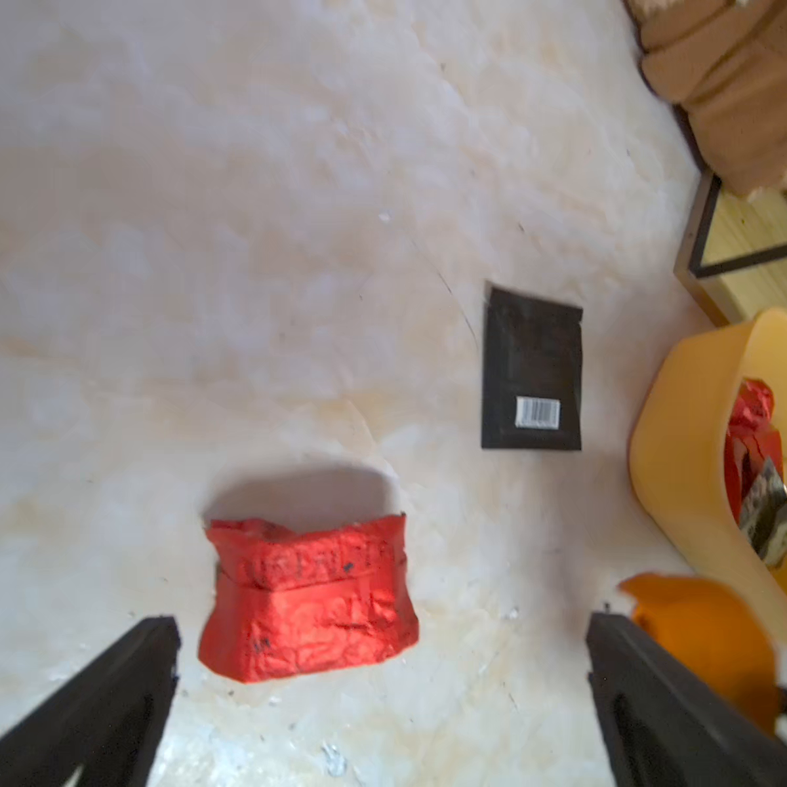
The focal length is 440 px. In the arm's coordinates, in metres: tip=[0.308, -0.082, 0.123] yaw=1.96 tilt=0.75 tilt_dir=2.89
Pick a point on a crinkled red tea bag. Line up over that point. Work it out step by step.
Crinkled red tea bag: at (310, 599)
Where the gripper would land: (271, 555)
Gap right in the image ≈ 0.017 m
Gap up in the image ≈ -0.018 m
Image right, in the arm's axes = (cos(yaw), sin(yaw)) = (cos(1.96), sin(1.96)) = (-0.379, 0.925)
Image up, in the arm's axes = (-sin(yaw), cos(yaw)) = (-0.925, -0.379)
Move = gap right * image right + gap up * image up = 0.017 * (-0.379, 0.925) + (-0.018) * (-0.925, -0.379) = (0.010, 0.023) m
Target = tip + move = (0.308, -0.082) + (0.010, 0.023) = (0.318, -0.059) m
Length of the move = sqrt(0.010^2 + 0.023^2) = 0.025 m
Lined up already (within 0.02 m)? 0.025 >= 0.02, so no
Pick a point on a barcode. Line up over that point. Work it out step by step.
Barcode: at (538, 414)
Where the gripper would land: (271, 555)
Gap right in the image ≈ 0.170 m
Gap up in the image ≈ 0.056 m
Image right, in the arm's axes = (cos(yaw), sin(yaw)) = (cos(1.96), sin(1.96)) = (-0.379, 0.925)
Image up, in the arm's axes = (-sin(yaw), cos(yaw)) = (-0.925, -0.379)
Move = gap right * image right + gap up * image up = 0.170 * (-0.379, 0.925) + 0.056 * (-0.925, -0.379) = (-0.116, 0.136) m
Target = tip + move = (0.308, -0.082) + (-0.116, 0.136) = (0.192, 0.054) m
Length of the move = sqrt((-0.116)^2 + 0.136^2) = 0.179 m
Lined up already (within 0.02 m)? 0.179 >= 0.02, so no
